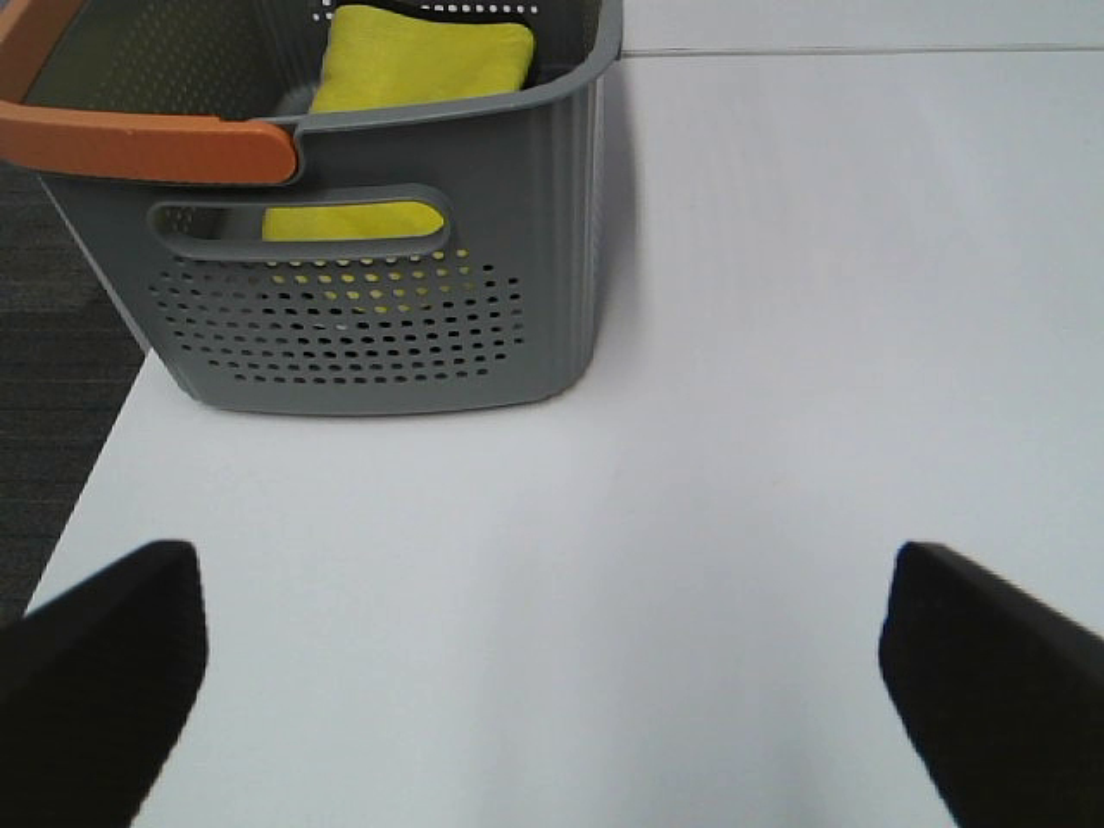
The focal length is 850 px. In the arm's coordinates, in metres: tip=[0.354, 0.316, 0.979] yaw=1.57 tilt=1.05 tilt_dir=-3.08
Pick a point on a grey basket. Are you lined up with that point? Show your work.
Grey basket: pixel (378, 328)
Spot straight below the gripper: below the image
Error right in the image ≈ -0.085 m
Error up in the image ≈ 0.195 m
Image right, in the arm's axes = (cos(yaw), sin(yaw)) = (cos(1.57), sin(1.57)) = (0.001, 1.000)
Image up, in the arm's axes = (-sin(yaw), cos(yaw)) = (-1.000, 0.001)
Move = error right · image right + error up · image up = -0.085 · (0.001, 1.000) + 0.195 · (-1.000, 0.001) = (-0.195, -0.085) m
New position = tip + move = (0.354, 0.316) + (-0.195, -0.085) = (0.159, 0.231) m
Distance to move = √((-0.195)² + (-0.085)²) = 0.213 m
Lined up (within 0.02 m)? 0.213 ≥ 0.02, so no
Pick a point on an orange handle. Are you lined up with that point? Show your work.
Orange handle: pixel (145, 142)
Spot straight below the gripper: below the image
Error right in the image ≈ -0.137 m
Error up in the image ≈ 0.188 m
Image right, in the arm's axes = (cos(yaw), sin(yaw)) = (cos(1.57), sin(1.57)) = (0.001, 1.000)
Image up, in the arm's axes = (-sin(yaw), cos(yaw)) = (-1.000, 0.001)
Move = error right · image right + error up · image up = -0.137 · (0.001, 1.000) + 0.188 · (-1.000, 0.001) = (-0.188, -0.137) m
New position = tip + move = (0.354, 0.316) + (-0.188, -0.137) = (0.166, 0.179) m
Distance to move = √((-0.188)² + (-0.137)²) = 0.233 m
Lined up (within 0.02 m)? 0.233 ≥ 0.02, so no
